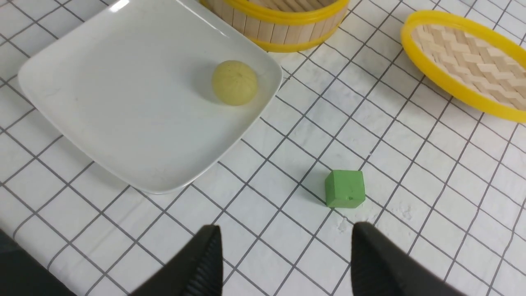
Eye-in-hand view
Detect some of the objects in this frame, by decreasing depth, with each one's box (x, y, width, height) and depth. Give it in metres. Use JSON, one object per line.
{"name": "yellow basket lid", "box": [401, 11, 125, 111], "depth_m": 0.533}
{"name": "yellow woven basket", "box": [200, 0, 149, 52], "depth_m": 0.470}
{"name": "white square plate", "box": [19, 0, 263, 194], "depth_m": 0.451}
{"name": "yellow-green ball", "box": [212, 60, 46, 46], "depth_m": 0.431}
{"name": "green cube", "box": [325, 170, 40, 38], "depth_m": 0.402}

